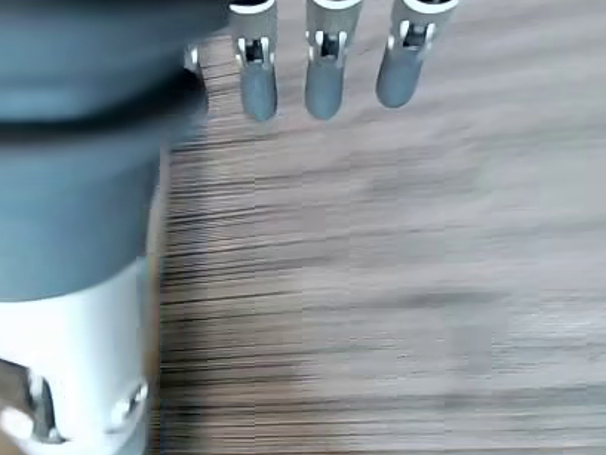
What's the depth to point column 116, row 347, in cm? 7.6 cm
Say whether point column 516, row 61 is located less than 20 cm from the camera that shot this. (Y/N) N
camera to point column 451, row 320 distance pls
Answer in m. 0.515 m
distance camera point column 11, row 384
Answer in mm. 71 mm
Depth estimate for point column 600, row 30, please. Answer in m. 0.611 m
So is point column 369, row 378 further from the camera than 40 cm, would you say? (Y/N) Y
